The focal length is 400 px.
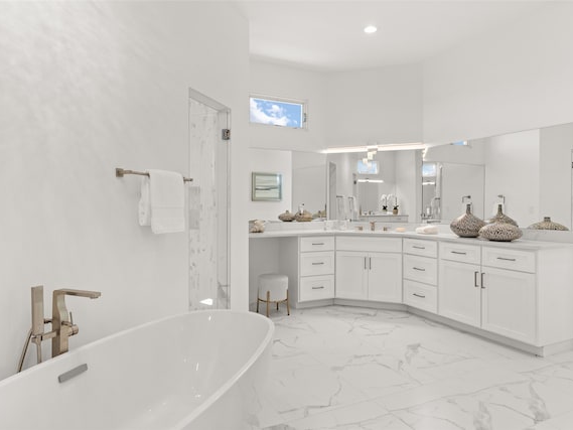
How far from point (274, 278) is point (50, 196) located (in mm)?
2799

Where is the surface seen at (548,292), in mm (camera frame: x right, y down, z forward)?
(2034, 603, 3153)

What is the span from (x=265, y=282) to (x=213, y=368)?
2.06 m

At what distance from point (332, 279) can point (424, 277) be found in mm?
1027

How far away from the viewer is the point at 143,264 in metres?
2.41

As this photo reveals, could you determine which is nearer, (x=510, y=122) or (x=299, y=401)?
(x=299, y=401)

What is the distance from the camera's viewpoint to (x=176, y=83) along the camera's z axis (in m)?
2.69

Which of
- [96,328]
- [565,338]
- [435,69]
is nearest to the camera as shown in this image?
[96,328]

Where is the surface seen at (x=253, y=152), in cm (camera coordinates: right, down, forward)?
(-38, -71, 458)

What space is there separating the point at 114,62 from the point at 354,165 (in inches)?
137

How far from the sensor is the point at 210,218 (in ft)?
11.0

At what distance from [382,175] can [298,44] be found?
73.1 inches

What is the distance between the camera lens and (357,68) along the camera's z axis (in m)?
5.09

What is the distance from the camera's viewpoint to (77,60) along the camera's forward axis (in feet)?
6.07

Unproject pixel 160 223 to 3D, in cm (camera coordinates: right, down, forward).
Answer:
(-73, 5, 232)

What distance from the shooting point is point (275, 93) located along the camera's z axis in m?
4.83

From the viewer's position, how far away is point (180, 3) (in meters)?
2.71

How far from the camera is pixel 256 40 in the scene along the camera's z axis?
420cm

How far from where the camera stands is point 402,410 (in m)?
2.30

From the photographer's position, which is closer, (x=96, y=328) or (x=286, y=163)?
(x=96, y=328)

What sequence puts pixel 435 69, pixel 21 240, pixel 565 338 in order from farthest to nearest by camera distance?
pixel 435 69
pixel 565 338
pixel 21 240

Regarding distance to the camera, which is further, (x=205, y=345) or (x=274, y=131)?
(x=274, y=131)

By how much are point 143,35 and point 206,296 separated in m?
1.99
